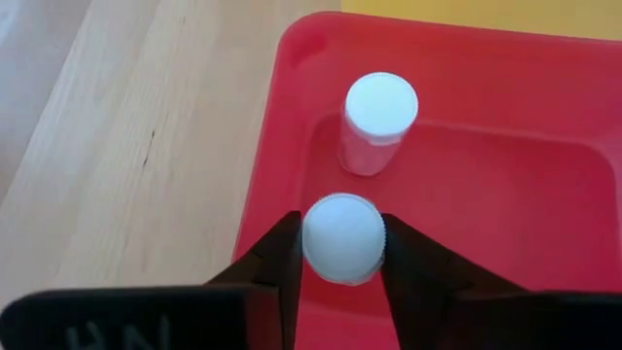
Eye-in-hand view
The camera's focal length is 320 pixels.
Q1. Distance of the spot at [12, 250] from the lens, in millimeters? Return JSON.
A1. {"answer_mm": 173}

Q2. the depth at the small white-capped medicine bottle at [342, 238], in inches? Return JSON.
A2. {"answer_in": 3.7}

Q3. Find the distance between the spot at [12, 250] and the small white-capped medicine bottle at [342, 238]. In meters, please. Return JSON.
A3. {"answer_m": 0.194}

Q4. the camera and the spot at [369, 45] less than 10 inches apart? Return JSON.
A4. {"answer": true}

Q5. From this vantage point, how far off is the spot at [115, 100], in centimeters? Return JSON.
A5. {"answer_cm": 19.5}

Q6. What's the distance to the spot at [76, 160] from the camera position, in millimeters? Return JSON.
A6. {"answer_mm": 186}

